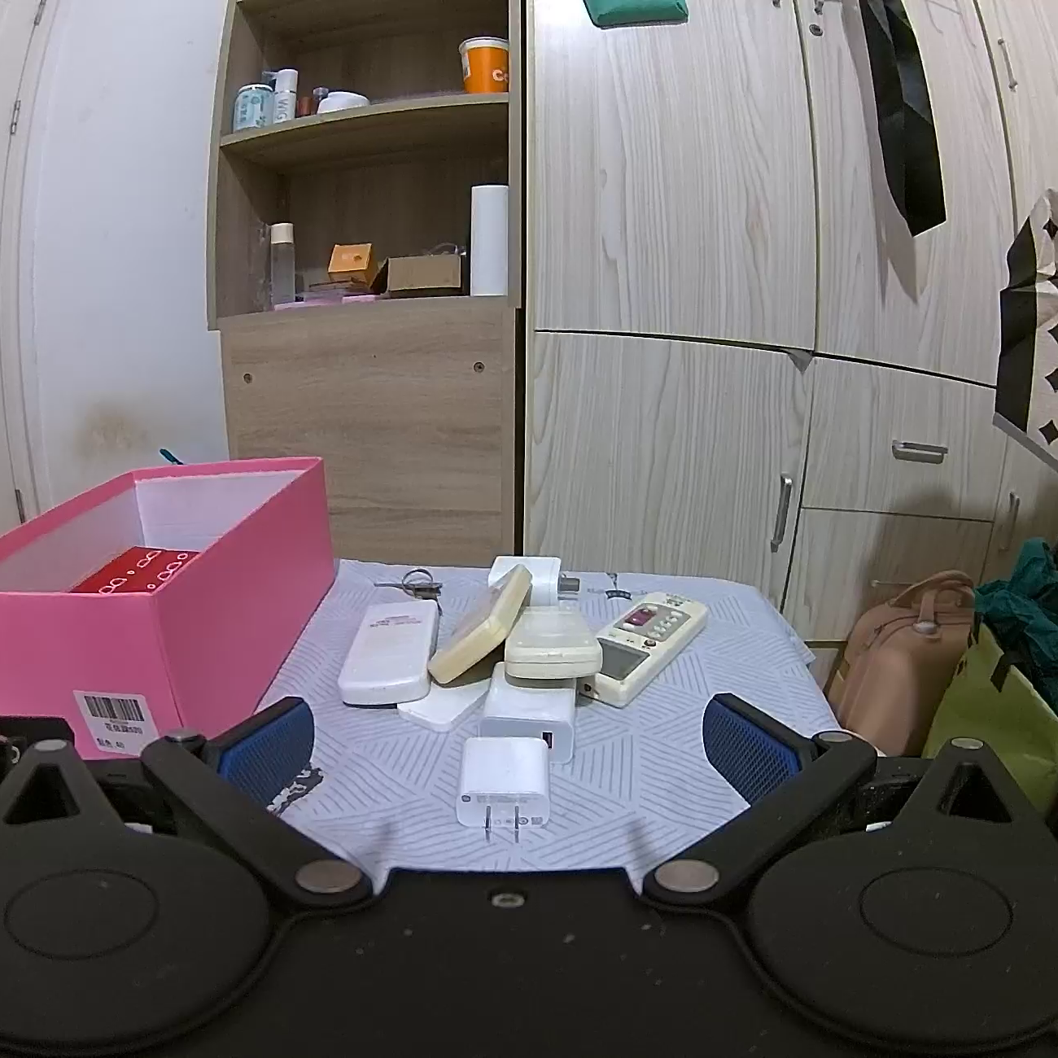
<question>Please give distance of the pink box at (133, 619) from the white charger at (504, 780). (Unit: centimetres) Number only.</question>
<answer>17.8</answer>
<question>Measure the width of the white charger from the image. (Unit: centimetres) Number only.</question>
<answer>3.9</answer>
